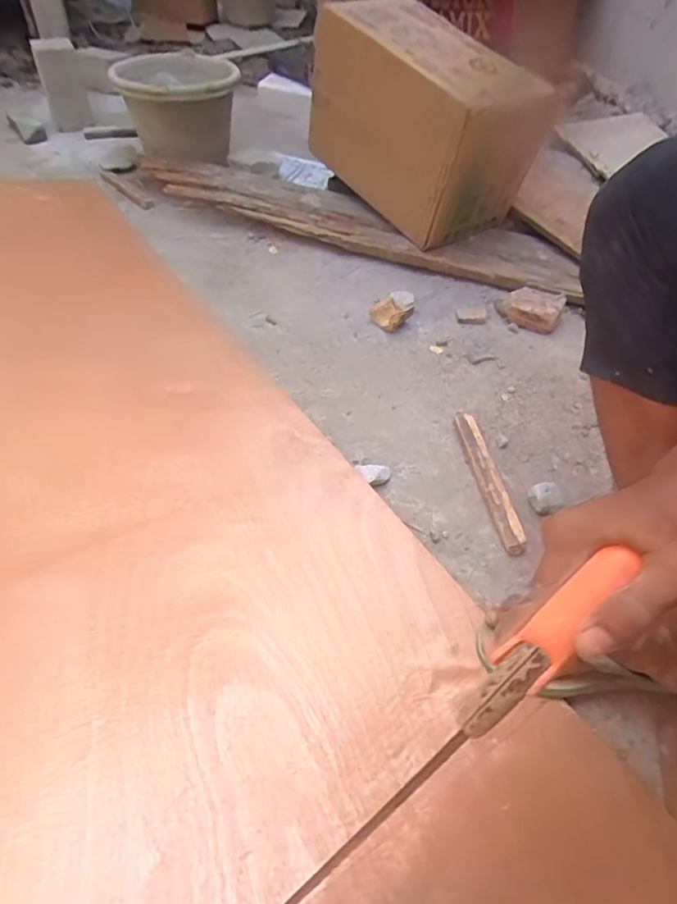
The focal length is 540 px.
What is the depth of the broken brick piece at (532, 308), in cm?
102.4
